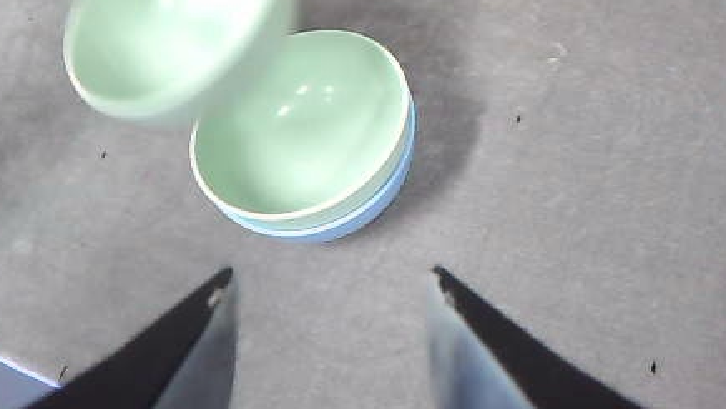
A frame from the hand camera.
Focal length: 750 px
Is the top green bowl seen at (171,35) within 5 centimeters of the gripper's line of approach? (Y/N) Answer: N
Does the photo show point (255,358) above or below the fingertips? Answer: below
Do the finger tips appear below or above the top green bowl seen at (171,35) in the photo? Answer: below
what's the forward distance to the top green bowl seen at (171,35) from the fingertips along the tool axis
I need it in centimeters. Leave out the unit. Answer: 34.8
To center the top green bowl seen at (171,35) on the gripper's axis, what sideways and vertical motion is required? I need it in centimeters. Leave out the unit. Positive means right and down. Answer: (-10.1, 3.5)
